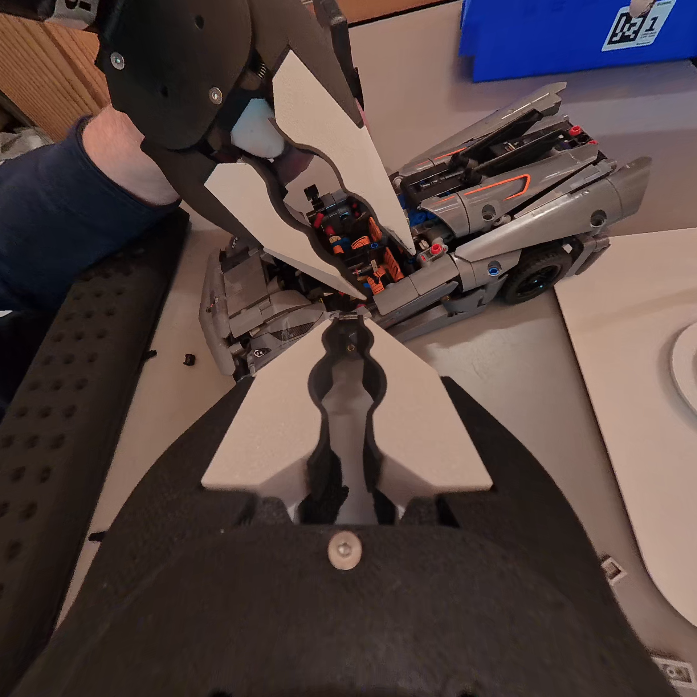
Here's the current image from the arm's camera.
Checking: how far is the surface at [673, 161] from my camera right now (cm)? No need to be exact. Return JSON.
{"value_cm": 23}
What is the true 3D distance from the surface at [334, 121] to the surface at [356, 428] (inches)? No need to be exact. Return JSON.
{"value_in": 7}
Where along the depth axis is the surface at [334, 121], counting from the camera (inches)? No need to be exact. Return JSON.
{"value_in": 5}
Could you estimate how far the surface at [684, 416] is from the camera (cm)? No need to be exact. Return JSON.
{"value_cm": 16}
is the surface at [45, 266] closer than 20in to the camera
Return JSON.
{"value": true}
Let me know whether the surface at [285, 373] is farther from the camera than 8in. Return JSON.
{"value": false}
